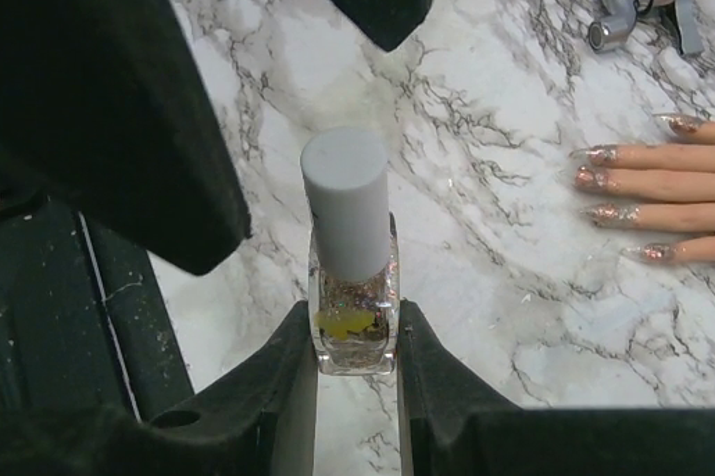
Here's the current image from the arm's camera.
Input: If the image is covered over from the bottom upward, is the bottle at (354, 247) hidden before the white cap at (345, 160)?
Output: Yes
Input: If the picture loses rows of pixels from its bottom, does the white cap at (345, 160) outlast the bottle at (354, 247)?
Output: Yes
